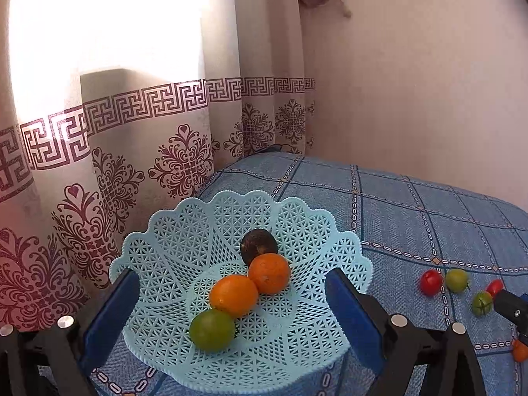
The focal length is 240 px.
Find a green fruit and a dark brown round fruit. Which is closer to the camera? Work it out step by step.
Green fruit: pixel (212, 328), depth ≈ 15.8 cm
Dark brown round fruit: pixel (257, 242), depth ≈ 24.3 cm
Compare the depths: 15.8 < 24.3
Closer: green fruit
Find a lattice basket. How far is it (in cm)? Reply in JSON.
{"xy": [290, 335], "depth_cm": 17.7}
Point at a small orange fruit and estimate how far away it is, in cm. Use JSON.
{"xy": [268, 270], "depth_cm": 20.7}
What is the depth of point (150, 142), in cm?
37.2
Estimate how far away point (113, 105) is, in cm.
31.2
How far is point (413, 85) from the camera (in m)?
0.73
